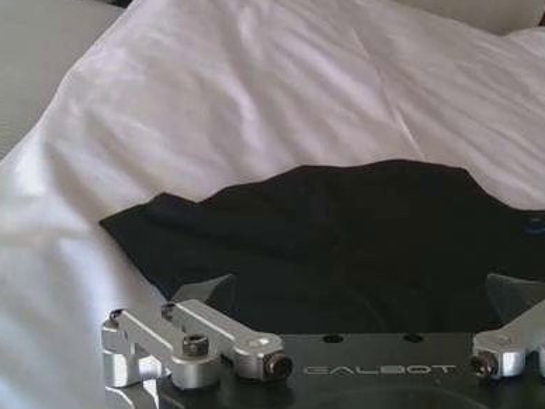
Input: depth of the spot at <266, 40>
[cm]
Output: The estimated depth of the spot at <266, 40> from the camera is 88.5 centimetres.
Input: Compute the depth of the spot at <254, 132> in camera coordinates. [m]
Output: The spot at <254, 132> lies at roughly 0.584 metres from the camera.
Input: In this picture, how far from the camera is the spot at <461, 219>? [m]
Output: In camera coordinates, the spot at <461, 219> has a depth of 0.529 metres.
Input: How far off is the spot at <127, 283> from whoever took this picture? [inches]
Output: In this image, the depth of the spot at <127, 283> is roughly 14.8 inches.
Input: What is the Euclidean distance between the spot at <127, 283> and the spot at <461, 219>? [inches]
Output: The distance separating the spot at <127, 283> and the spot at <461, 219> is roughly 12.6 inches.
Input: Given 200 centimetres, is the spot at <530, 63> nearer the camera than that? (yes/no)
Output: Yes
